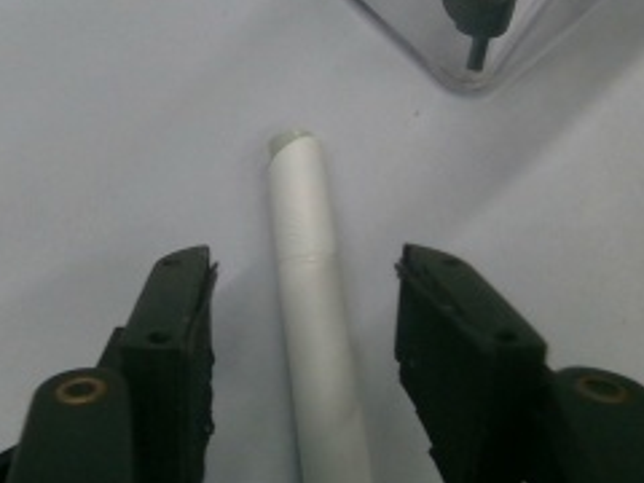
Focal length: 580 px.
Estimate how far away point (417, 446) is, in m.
0.12
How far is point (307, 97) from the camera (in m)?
0.14
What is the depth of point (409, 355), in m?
0.09
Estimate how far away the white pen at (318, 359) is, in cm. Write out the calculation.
Physical size ≈ 1.3 cm
Opposite edges: (287, 364), (353, 354)
Size in pixels = √((353 − 287)² + (364 − 354)²) = 67 px
Distance = focal length × physical size / size in pixels = 580 × 1.3 / 67 = 11.3 cm
